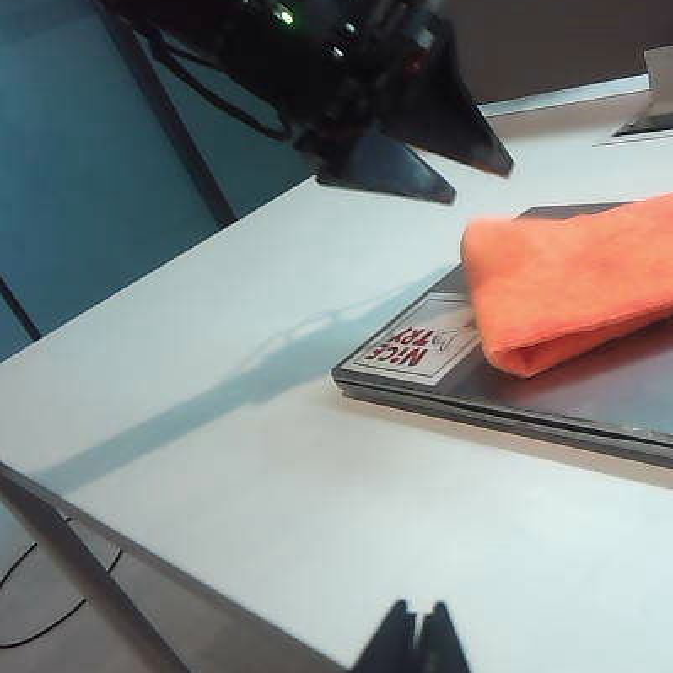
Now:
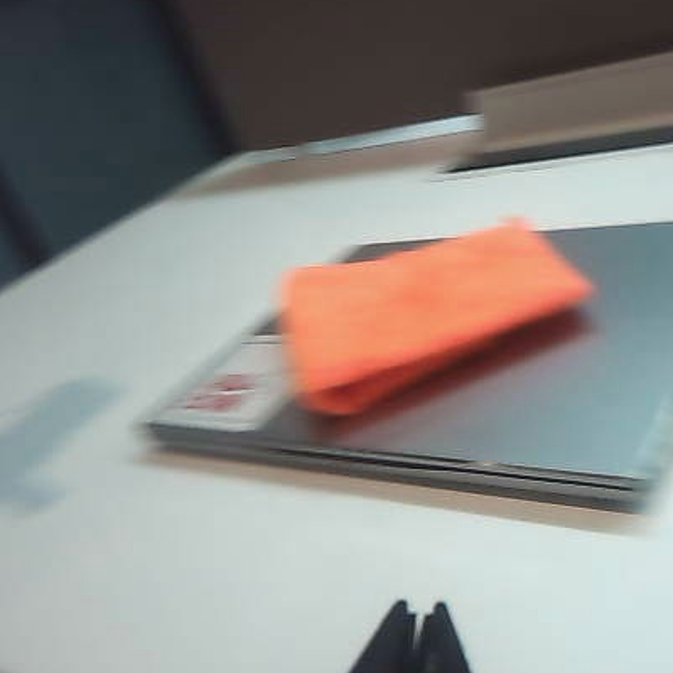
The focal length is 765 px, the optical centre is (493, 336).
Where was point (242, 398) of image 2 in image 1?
[423, 353]
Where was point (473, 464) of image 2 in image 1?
[659, 437]
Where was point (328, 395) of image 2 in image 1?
[507, 355]
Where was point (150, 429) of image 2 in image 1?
[339, 376]
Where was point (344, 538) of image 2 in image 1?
[526, 497]
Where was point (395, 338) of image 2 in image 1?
[577, 303]
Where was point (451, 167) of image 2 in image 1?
[618, 130]
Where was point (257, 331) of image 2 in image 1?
[437, 288]
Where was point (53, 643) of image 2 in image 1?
[257, 568]
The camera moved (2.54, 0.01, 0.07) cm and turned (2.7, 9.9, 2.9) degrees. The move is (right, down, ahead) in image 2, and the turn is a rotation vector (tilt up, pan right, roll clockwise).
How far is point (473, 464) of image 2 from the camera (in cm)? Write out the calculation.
Same point in image 1: (659, 437)
Lens distortion: small
Corrected for the turn = (659, 437) rotated by (-2.7, -9.9, -2.9) degrees = (531, 466)
Parallax in x = 531 - 473 = 58 px
Pixels from centre = 531 - 493 = 38 px
Depth = (focal length * move right - pixels from centre * move ahead) / parallax = (765 * 2.54 - 38 * 0.07) / 58 = (1943.1 - 2.66) / 58 = 1940.44 / 58 = 33.5 cm
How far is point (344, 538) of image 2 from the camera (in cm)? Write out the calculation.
Same point in image 1: (526, 497)
Lens distortion: small
Corrected for the turn = (526, 497) rotated by (-2.7, -9.9, -2.9) degrees = (402, 538)
Parallax in x = 402 - 344 = 58 px
Pixels from centre = 402 - 493 = -91 px
Depth = (focal length * move right - pixels from centre * move ahead) / parallax = (765 * 2.54 - (-91) * 0.07) / 58 = (1943.1 - (-6.37)) / 58 = 1949.47 / 58 = 33.6 cm
